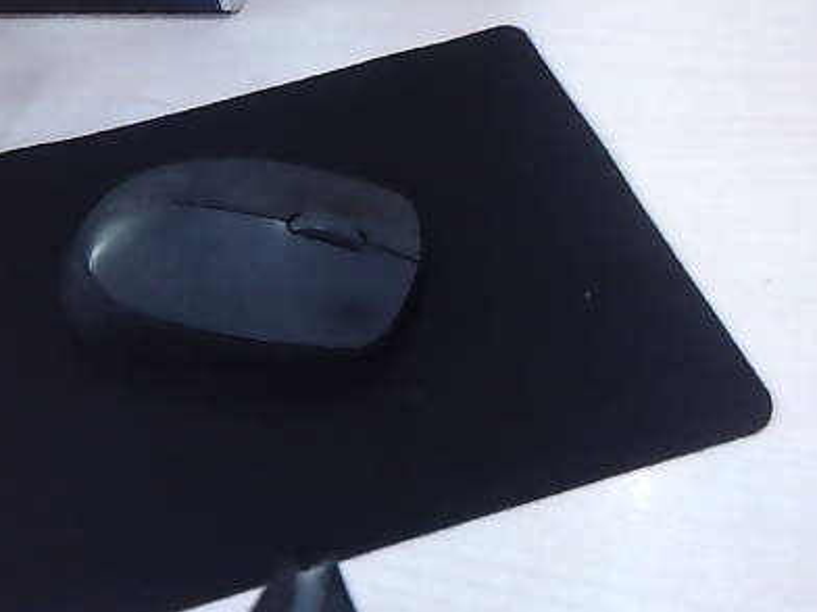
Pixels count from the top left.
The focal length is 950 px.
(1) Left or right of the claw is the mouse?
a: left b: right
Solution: a
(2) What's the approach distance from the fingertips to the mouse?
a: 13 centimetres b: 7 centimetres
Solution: a
